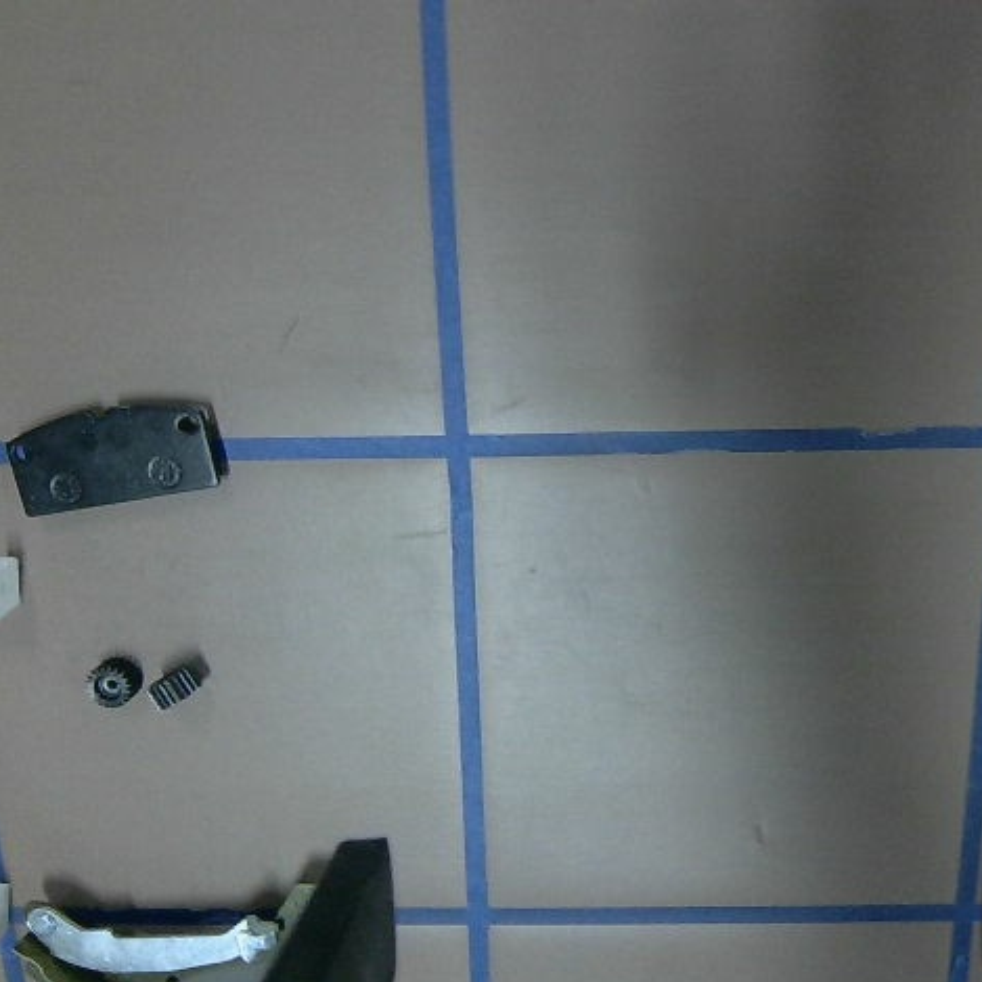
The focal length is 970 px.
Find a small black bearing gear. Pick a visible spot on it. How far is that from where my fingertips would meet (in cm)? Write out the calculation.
Where the fingertips would meet: at (681, 854), depth ≈ 16.0 cm
Small black bearing gear: at (114, 681), depth ≈ 45.4 cm
Forward = object depth - fingertip depth = 45.4 - 16.0 = 29.4 cm
Right of the fingertips ≈ -24.3 cm
Down from the fingertips ≈ 2.4 cm
Straight-line distance = √(forward² + right² + down²) = √(29.4² + (-24.3)² + 2.4²) = 38.2 cm
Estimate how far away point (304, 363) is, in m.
0.423
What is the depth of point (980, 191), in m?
0.403
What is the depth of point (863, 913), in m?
0.484
